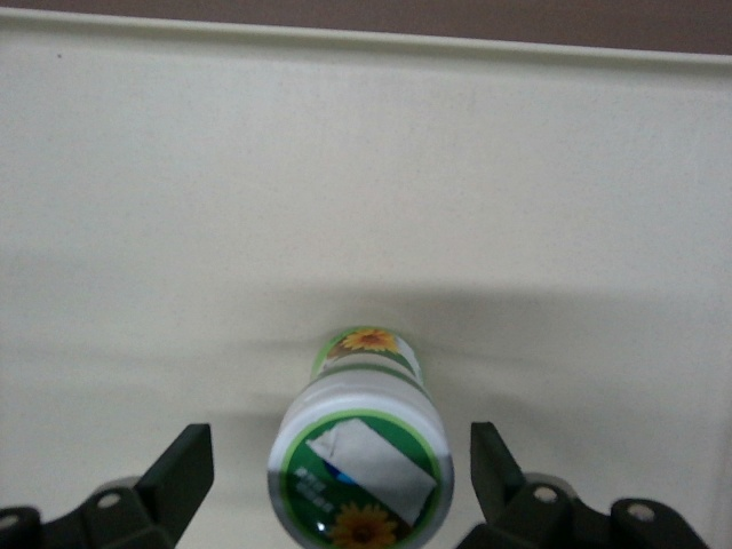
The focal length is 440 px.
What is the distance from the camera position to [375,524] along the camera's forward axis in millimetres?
126

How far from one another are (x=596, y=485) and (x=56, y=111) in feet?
1.00

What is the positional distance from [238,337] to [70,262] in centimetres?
8.5

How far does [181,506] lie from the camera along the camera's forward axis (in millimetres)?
116

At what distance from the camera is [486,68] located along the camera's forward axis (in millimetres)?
188

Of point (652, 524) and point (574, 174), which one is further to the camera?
point (574, 174)

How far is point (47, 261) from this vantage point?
7.96 inches

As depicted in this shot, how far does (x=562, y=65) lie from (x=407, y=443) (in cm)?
16.8

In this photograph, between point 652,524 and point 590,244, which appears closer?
point 652,524

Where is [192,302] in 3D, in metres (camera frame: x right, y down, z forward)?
(-0.083, 0.013, 0.204)

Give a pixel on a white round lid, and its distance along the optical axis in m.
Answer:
[359, 459], 0.124 m

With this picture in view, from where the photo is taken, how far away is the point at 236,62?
7.44 inches

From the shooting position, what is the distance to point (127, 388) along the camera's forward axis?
0.21 metres

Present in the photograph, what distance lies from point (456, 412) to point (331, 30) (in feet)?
0.59

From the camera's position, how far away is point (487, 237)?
0.20m

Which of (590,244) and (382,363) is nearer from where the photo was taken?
(382,363)

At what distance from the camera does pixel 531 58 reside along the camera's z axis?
0.615 ft

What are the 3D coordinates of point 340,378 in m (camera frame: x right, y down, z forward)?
(-0.010, 0.032, 0.135)
